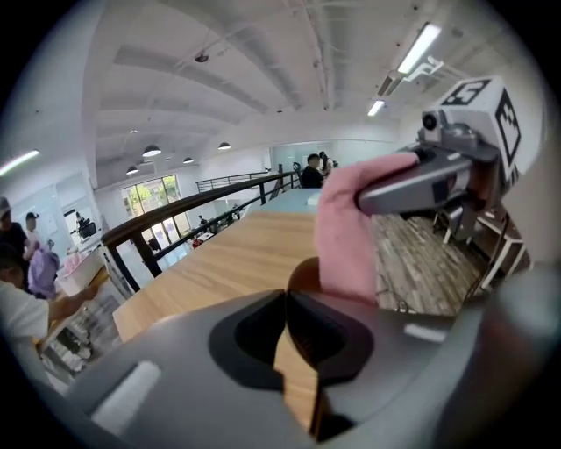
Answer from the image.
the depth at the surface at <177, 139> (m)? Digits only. 4.42
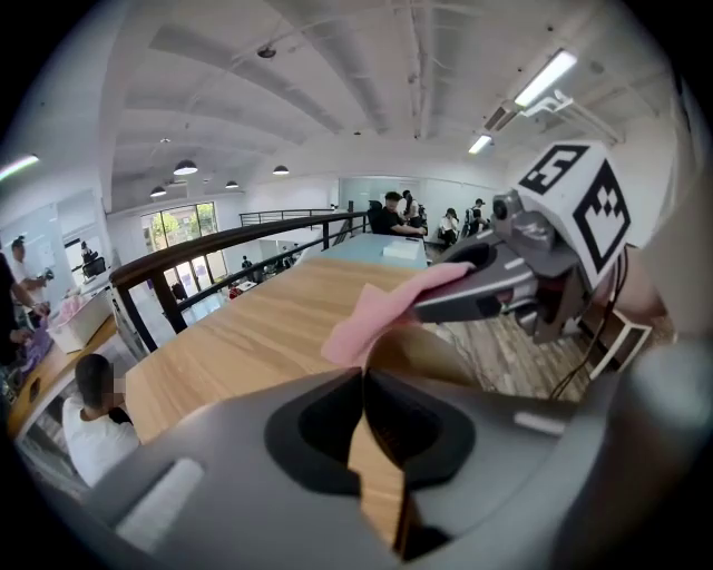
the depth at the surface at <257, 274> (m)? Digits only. 6.13
